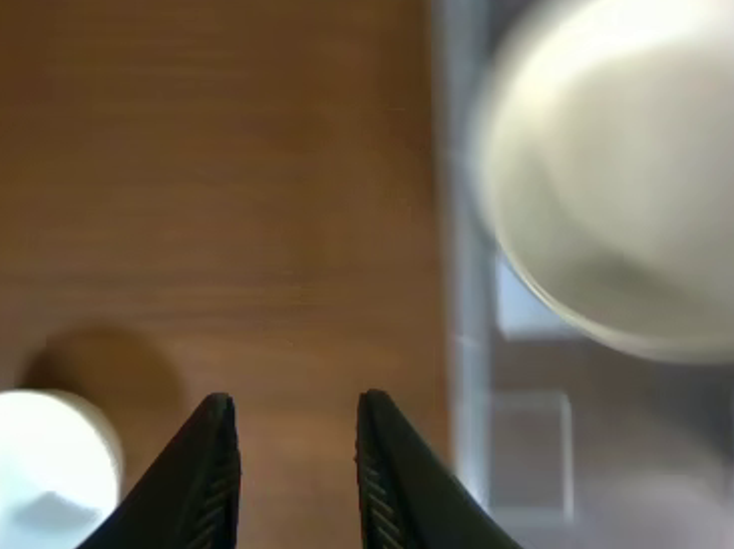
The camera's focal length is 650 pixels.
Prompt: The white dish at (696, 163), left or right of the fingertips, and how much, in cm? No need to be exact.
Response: 22 cm to the right.

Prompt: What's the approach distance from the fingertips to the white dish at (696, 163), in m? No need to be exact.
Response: Roughly 0.26 m.

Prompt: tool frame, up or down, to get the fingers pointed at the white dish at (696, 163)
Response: Down.

